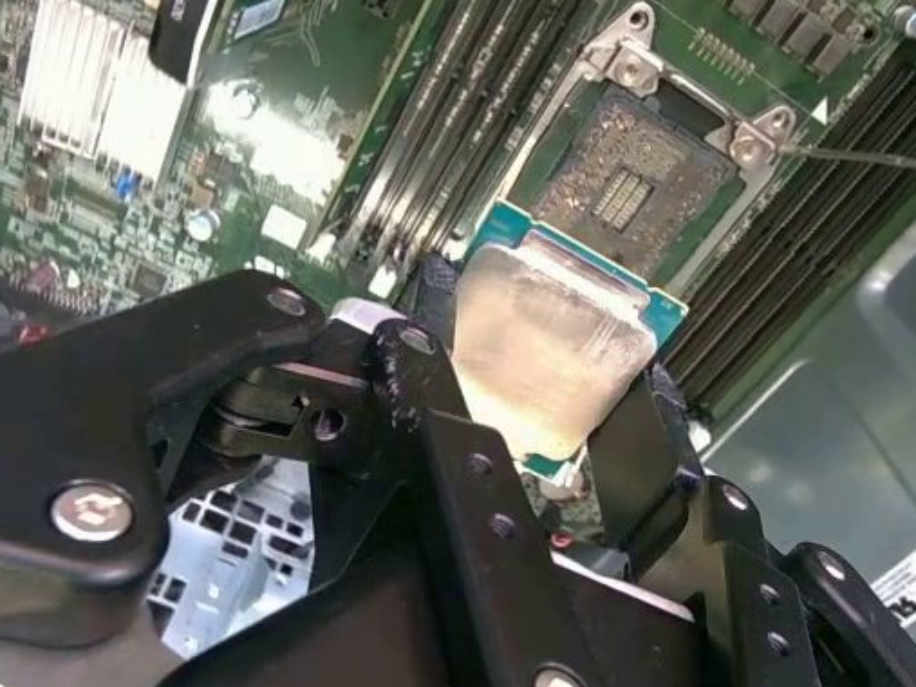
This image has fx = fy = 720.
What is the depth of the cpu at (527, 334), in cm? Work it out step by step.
True size ≈ 4.1 cm
Edge pixels: (457, 287), (620, 397)
Size in pixels = √((620 − 457)² + (397 − 287)²) = 197 px
Distance from the camera = focal length × true size / size in pixels = 720 × 4.1 / 197 = 15.0 cm
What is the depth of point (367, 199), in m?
0.239
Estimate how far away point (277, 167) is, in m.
0.238
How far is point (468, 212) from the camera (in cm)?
24.4
